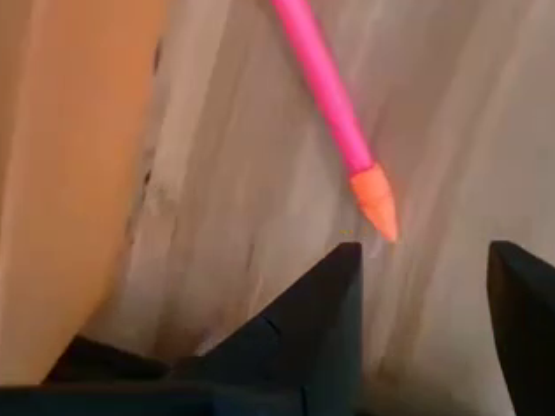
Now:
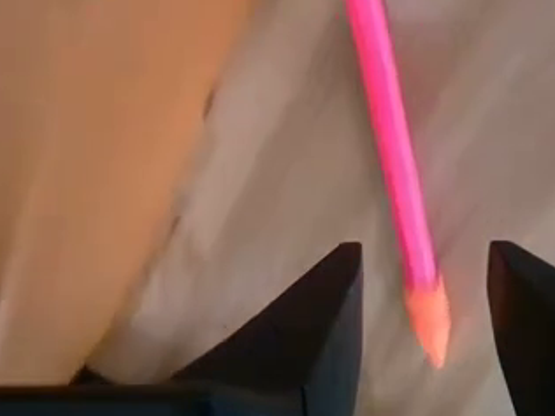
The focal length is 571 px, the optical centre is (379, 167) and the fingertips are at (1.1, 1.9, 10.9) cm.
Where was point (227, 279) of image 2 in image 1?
[200, 220]
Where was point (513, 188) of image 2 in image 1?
[415, 85]
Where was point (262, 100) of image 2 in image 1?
[201, 40]
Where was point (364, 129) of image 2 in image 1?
[286, 51]
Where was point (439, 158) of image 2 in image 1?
[351, 66]
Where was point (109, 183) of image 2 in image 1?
[84, 151]
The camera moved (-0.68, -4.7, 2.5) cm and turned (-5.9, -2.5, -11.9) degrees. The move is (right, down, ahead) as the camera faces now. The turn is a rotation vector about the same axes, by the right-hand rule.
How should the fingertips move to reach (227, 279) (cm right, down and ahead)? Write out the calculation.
Match in image 1: (200, 220)
Lens distortion: small
Corrected for the turn = (200, 220) rotated by (5.9, 2.5, 11.9) degrees = (226, 126)
Disparity in y = 126 - 279 = -153 px
Pixels from centre = 126 - 167 = -41 px
Depth = (focal length * move down - pixels from centre * move ahead) / disparity = (571 * (-4.7) - (-41) * 2.5) / (-153) = (-2683.7 - (-102.5)) / (-153) = -2581.2 / (-153) = 16.9 cm
Right of the camera = (x - centre x) * depth / focal length = (227 - 379) * 16.9 / 571 = -4.5 cm
Down from the camera = (y - centre y) * depth / focal length = (279 - 167) * 16.9 / 571 = 3.3 cm
From the fingertips = (right, down, depth) - fingertips = (-4.5, 3.3, 16.9) - (1.1, 1.9, 10.9) = (-5.6, 1.4, 6.0) cm
If I closed now, would that point be between the fingertips? no
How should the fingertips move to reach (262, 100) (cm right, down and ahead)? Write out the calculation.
Match in image 1: (201, 40)
Lens distortion: small
Corrected for the turn = (201, 40) rotated by (5.9, 2.5, 11.9) degrees = (259, -54)
Disparity in y = -54 - 100 = -154 px
Pixels from centre = -54 - 167 = -221 px
Depth = (focal length * move down - pixels from centre * move ahead) / disparity = (571 * (-4.7) - (-221) * 2.5) / (-154) = (-2683.7 - (-552.5)) / (-154) = -2131.2 / (-154) = 13.8 cm
Right of the camera = (x - centre x) * depth / focal length = (262 - 379) * 13.8 / 571 = -2.8 cm
Down from the camera = (y - centre y) * depth / focal length = (100 - 167) * 13.8 / 571 = -1.6 cm
From the fingertips = (right, down, depth) - fingertips = (-2.8, -1.6, 13.8) - (1.1, 1.9, 10.9) = (-3.9, -3.5, 2.9) cm
If I closed now, would that point be between the fingertips? no
